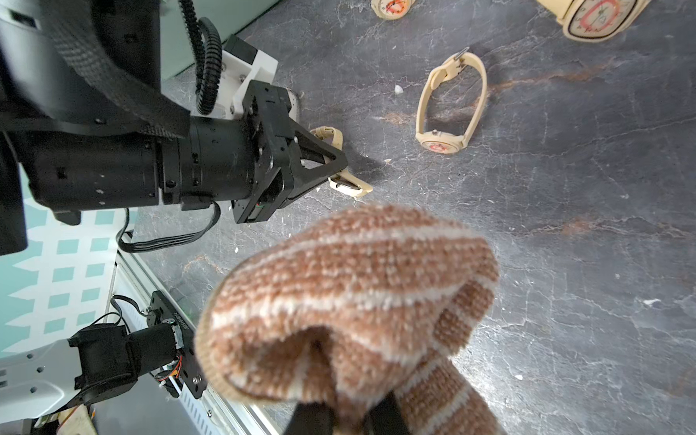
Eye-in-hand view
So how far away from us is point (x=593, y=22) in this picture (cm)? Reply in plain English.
In camera coordinates, point (x=593, y=22) has a depth of 17.0 cm.
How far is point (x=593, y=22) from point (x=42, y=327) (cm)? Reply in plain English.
The straight-line distance between point (x=593, y=22) and point (x=42, y=327) is 95.2 cm.
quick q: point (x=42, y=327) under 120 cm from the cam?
Yes.
